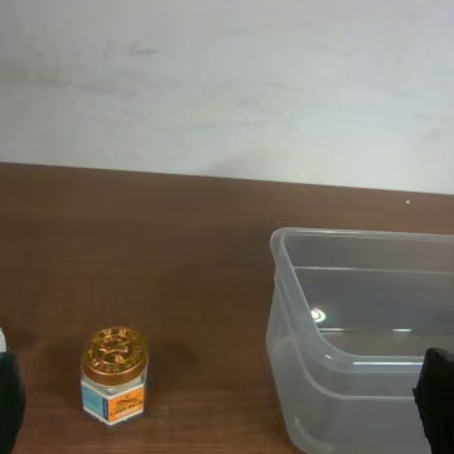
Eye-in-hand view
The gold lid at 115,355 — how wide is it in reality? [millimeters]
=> 37
